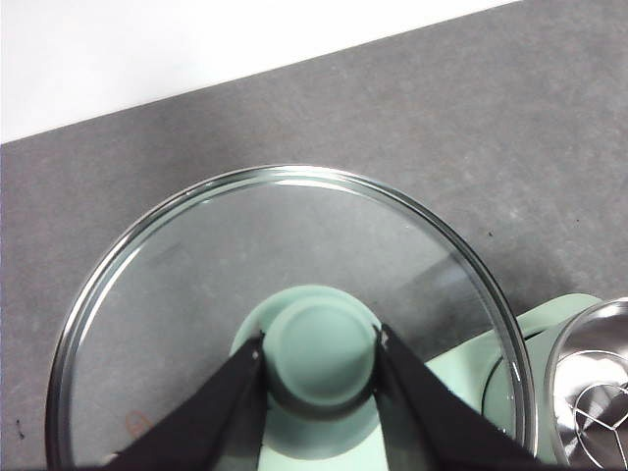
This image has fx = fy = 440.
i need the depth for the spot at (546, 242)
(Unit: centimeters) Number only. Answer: 46.7
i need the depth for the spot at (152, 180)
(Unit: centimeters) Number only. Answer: 45.1
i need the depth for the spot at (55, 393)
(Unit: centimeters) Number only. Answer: 13.7
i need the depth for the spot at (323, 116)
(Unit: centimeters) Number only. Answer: 50.9
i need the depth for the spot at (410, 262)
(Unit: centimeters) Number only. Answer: 42.4
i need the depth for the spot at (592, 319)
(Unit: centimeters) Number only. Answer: 28.5
